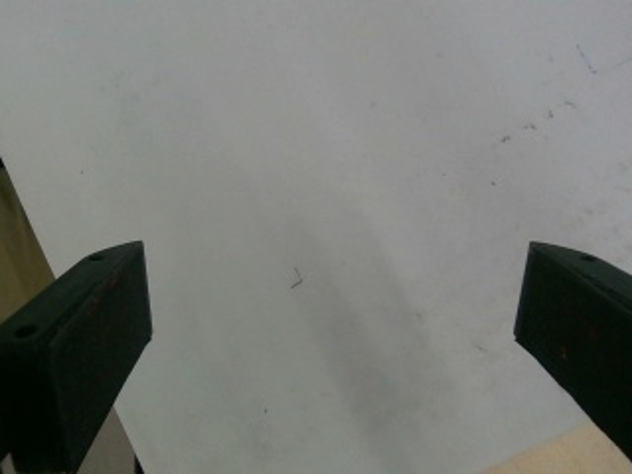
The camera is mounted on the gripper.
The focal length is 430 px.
### Distance between point <113, 309> and point <561, 423> please
(Unit: m) Just the number.
0.180

### Distance between point <168, 313> and point <476, 344> please
(Unit: m) Just the number.
0.133

### Distance between point <627, 409> and point <514, 419> please
(Unit: m) Just the number.
0.119

### I need to know: is point <514, 419> over 0.09m from the camera? Write 1 for yes and 0 for no.
1

